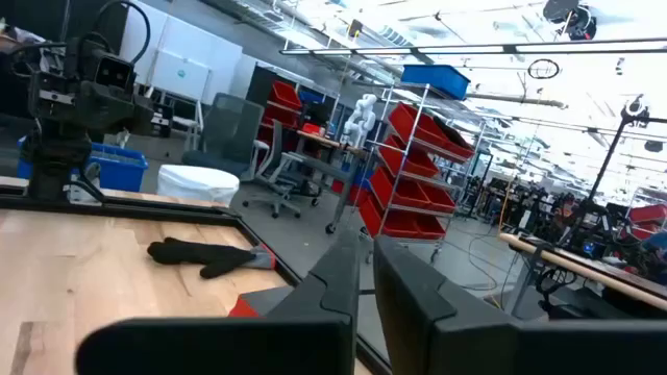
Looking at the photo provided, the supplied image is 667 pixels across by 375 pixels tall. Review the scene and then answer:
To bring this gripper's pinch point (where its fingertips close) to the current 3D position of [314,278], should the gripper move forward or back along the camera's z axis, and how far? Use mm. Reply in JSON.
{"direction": "back", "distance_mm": 38}

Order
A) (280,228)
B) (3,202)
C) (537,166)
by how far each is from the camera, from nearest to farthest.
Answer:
(3,202) < (280,228) < (537,166)

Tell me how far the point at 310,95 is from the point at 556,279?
147.16 inches

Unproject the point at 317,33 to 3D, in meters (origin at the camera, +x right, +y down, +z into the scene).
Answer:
(-0.266, -2.339, 5.051)

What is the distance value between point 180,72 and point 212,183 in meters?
2.977

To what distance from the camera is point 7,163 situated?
227.6cm

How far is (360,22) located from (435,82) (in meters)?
2.453

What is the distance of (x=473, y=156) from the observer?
3.675 m

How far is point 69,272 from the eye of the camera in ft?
1.476

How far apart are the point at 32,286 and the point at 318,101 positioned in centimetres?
466.1

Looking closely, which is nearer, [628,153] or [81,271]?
[81,271]

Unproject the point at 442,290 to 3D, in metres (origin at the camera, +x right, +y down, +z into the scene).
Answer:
(0.022, 0.021, 0.069)

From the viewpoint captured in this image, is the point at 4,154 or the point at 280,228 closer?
the point at 4,154

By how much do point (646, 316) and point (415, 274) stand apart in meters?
2.477

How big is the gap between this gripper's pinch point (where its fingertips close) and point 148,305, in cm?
43.8

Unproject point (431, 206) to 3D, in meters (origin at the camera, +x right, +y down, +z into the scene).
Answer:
(1.015, 0.183, 3.528)

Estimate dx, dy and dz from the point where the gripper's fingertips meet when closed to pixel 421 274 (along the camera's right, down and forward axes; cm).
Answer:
(0.9, 0.1, -3.3)

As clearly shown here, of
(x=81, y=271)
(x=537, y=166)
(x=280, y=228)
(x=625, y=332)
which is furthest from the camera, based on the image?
(x=537, y=166)

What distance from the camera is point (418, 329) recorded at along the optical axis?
2.60 inches

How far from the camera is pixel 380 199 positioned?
3.251 meters

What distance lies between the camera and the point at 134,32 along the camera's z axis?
3806 mm

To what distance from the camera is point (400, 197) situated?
10.523 ft

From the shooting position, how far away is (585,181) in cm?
495.7

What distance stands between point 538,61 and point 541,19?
2.336 ft

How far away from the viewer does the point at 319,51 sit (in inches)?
200.77

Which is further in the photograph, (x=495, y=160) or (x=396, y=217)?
(x=495, y=160)

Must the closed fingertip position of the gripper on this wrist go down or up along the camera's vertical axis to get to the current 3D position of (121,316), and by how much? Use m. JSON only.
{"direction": "down", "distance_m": 0.135}
